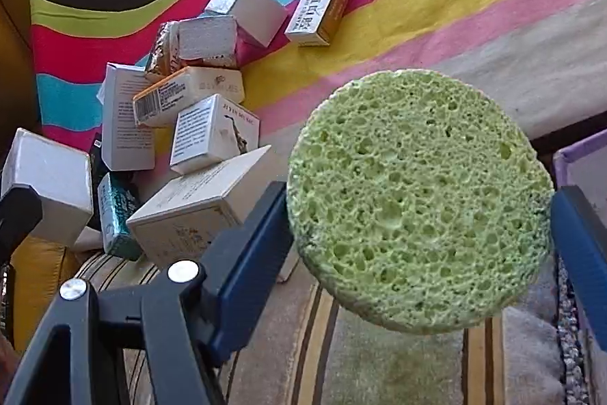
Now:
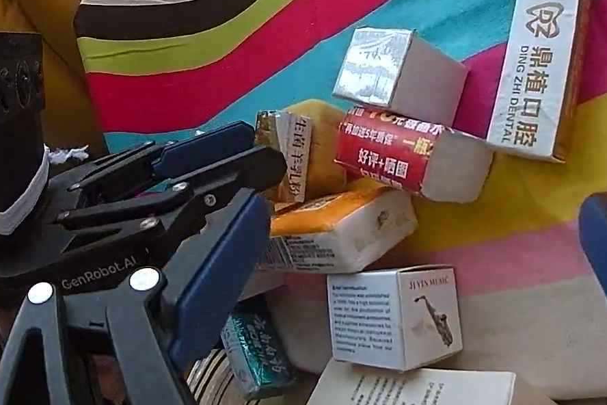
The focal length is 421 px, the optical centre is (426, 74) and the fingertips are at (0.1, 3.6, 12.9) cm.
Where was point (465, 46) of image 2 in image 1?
out of view
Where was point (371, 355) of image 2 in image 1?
[192, 149]
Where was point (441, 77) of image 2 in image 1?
[268, 13]
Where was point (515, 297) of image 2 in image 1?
[290, 129]
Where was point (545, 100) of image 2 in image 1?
[319, 5]
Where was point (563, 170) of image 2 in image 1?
[328, 49]
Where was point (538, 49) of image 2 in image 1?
out of view
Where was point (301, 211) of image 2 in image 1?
[173, 74]
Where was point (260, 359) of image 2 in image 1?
[123, 218]
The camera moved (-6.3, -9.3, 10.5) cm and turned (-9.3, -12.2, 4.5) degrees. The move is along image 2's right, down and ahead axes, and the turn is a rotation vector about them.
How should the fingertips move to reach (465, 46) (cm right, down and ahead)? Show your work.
Same point in image 1: out of view, so can't triangulate
Depth by eye: about 21.0 cm
Right of the camera = (x - centre x) * depth / focal length = (465 - 426) * 21.0 / 421 = 1.9 cm
Down from the camera = (y - centre y) * depth / focal length = (46 - 74) * 21.0 / 421 = -1.4 cm
Offset = (right, down, depth) - fingertips = (1.9, -1.4, 21.0) - (0.1, 3.6, 12.9) = (1.8, -5.0, 8.1) cm
Between the fingers? no
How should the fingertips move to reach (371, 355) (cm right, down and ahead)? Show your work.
Same point in image 1: (192, 149)
Lens distortion: too large to triangulate
Depth by eye: about 13.5 cm
Right of the camera: about -2.1 cm
Down from the camera: about 10.8 cm
Offset = (right, down, depth) - fingertips = (-2.1, 10.8, 13.5) - (0.1, 3.6, 12.9) = (-2.2, 7.2, 0.6) cm
Between the fingers? no
